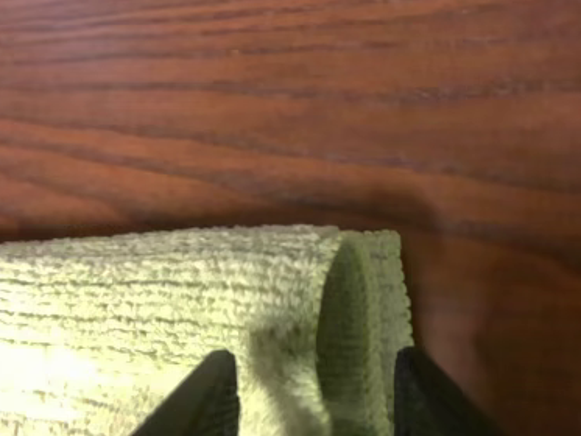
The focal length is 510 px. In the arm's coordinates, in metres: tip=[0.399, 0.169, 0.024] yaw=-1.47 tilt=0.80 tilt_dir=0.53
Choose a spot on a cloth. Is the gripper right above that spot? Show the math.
Cloth: pixel (7, 351)
Where the gripper would land: (324, 386)
Gap right in the picture ≈ -0.096 m
Gap up in the picture ≈ 0.005 m
Picture right, in the arm's axes = (cos(yaw), sin(yaw)) = (cos(-1.47), sin(-1.47)) = (0.101, -0.995)
Picture up, in the arm's axes = (-sin(yaw), cos(yaw)) = (0.995, 0.101)
Move = gap right × picture right + gap up × picture up = -0.096 × (0.101, -0.995) + 0.005 × (0.995, 0.101) = (-0.005, 0.096) m
Goal = tip + move = (0.399, 0.169) + (-0.005, 0.096) = (0.394, 0.265) m
Distance to move = √((-0.005)² + 0.096²) = 0.096 m
Lined up (within 0.02 m)? 0.096 ≥ 0.02, so no
